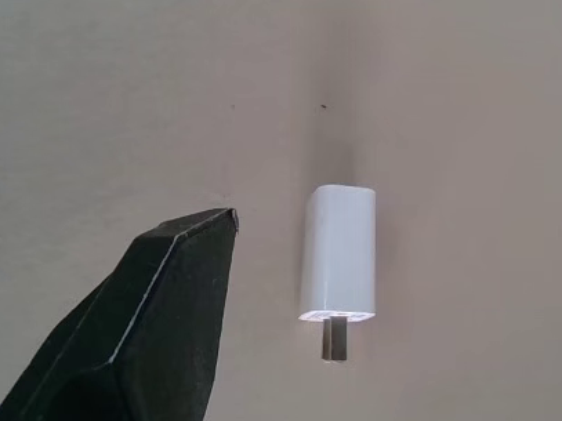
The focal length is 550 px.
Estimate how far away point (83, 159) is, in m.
0.21
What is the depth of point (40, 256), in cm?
19.5
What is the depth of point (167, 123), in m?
0.22
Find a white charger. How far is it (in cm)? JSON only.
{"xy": [337, 296], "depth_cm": 18.6}
